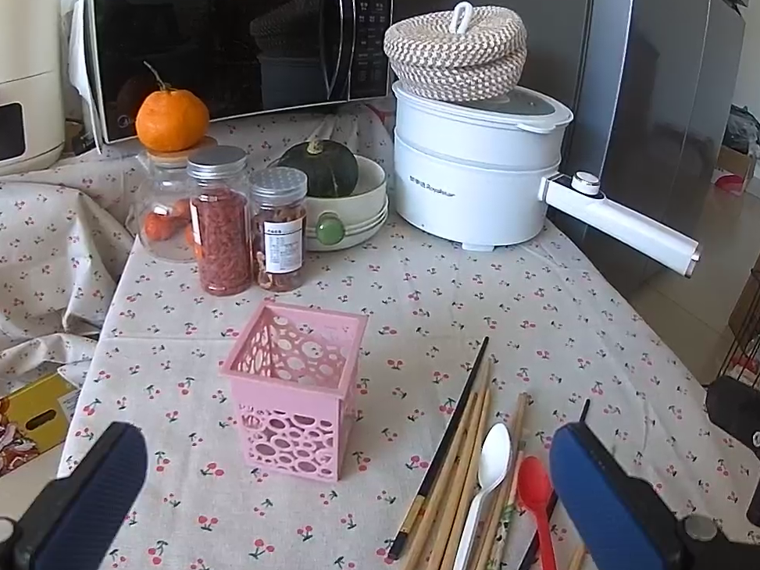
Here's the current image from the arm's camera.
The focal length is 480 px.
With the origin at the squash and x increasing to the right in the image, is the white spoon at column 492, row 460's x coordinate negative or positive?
positive
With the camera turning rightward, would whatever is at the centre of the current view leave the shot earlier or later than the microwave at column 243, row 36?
later
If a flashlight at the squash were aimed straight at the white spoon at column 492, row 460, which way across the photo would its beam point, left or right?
right
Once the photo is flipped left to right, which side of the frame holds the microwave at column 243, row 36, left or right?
right
